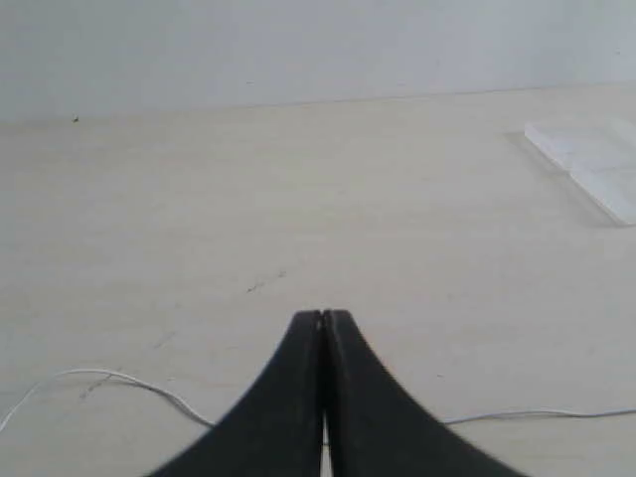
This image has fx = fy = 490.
please estimate depth for the spot at (365, 63)
Measure in cm. Answer in JSON. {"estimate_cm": 63.9}
Which of these is closer to the viewer: the spot at (249, 277) or the spot at (112, 408)? Answer in JSON. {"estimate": "spot at (112, 408)"}
Say how much deeper the spot at (327, 188) sits than the spot at (242, 381). Measure in cm. Answer in JSON. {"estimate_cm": 18.1}
Estimate the camera's range to the spot at (342, 83). Measure in cm. Answer in JSON. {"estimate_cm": 65.4}
Please estimate how far the spot at (327, 188) lies from the spot at (242, 381). Measure in cm. Answer in JSON. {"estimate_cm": 23.1}
Does the spot at (219, 252) sit beyond the 31 centimeters mark from the camera? Answer in JSON. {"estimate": true}
Can you estimate how far the spot at (342, 83) is from the spot at (249, 277), in cm? Answer in JSON. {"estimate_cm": 35.9}
